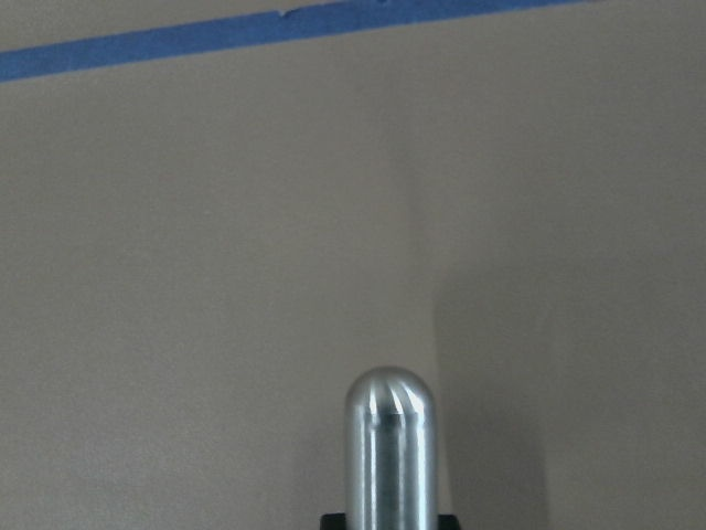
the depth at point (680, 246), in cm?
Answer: 16.0 cm
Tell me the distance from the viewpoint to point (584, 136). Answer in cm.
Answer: 15.8 cm
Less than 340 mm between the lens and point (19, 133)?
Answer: Yes
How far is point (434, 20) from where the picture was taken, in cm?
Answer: 15.9 cm
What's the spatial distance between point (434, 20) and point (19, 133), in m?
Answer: 0.147 m
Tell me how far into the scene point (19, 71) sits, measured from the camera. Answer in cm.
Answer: 17.6 cm
